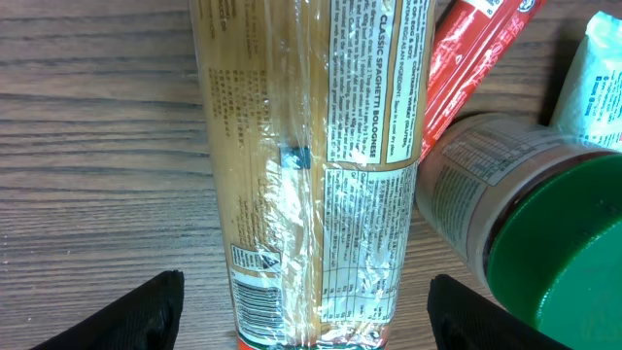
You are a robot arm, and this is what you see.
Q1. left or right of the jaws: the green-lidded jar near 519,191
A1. right

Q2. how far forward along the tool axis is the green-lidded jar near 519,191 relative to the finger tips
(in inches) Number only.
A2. 0.7

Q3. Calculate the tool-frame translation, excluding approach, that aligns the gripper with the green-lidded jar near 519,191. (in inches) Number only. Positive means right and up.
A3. 2.7, 1.0

